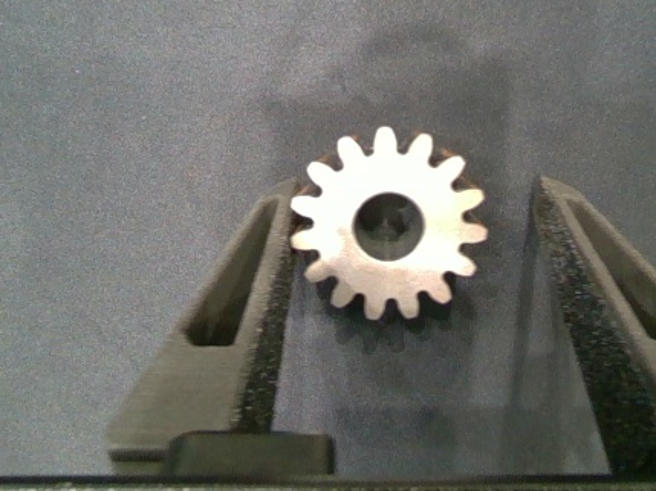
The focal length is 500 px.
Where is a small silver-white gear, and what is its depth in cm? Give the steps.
Position in the image: (387, 172)
Opposite edges: (384, 127), (391, 298)
Size in pixels = √((391 - 384)² + (298 - 127)²) = 171 px
True size ≈ 3.7 cm
Distance from the camera = focal length × true size / size in pixels = 500 × 3.7 / 171 = 10.8 cm
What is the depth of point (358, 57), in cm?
12.4
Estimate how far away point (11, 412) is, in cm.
14.4
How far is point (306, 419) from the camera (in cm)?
14.4
